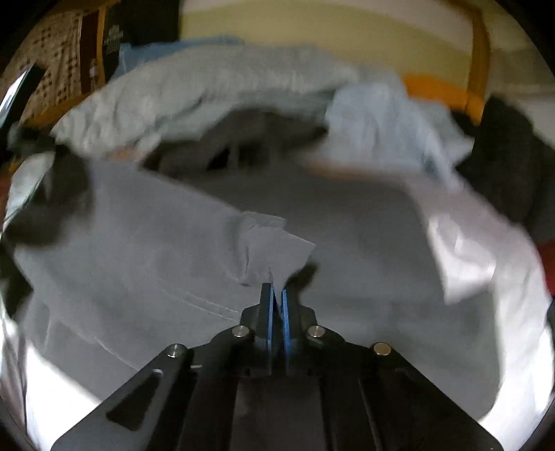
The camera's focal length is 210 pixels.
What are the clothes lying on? They are lying on a bed with a white sheet.
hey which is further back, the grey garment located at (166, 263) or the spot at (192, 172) the spot at (192, 172)
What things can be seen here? Gripper jaws, grey and dark clothes, a white sheet, rumpled pale fabric, a bed with a wooden-framed headboard
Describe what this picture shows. Dark gripper jaws are at a fold of grey fabric above a bed where dark clothing is spread out, with more rumpled fabric behind it.
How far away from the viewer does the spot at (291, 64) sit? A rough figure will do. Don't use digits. fifty-one centimetres
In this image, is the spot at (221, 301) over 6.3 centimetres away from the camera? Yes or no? yes
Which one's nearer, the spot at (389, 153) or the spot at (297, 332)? the spot at (297, 332)
